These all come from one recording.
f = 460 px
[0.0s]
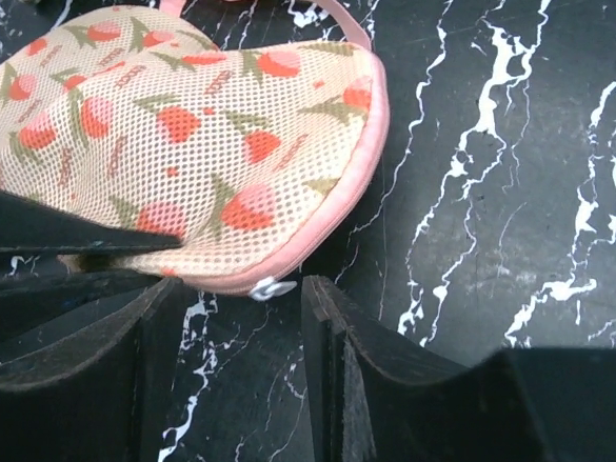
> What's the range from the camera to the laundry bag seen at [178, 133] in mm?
209
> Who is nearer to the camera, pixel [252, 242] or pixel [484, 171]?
pixel [252, 242]
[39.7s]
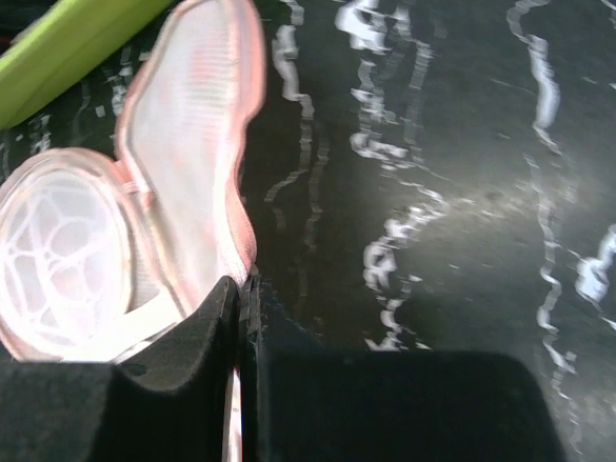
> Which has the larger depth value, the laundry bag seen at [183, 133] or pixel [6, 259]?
pixel [6, 259]
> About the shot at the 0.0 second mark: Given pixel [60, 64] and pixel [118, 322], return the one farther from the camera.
pixel [60, 64]
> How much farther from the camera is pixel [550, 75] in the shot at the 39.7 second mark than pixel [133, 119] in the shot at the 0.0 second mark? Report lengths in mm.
33
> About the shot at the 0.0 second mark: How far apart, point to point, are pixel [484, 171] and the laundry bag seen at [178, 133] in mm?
163
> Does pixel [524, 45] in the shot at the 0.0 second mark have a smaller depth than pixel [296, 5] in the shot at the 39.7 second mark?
yes
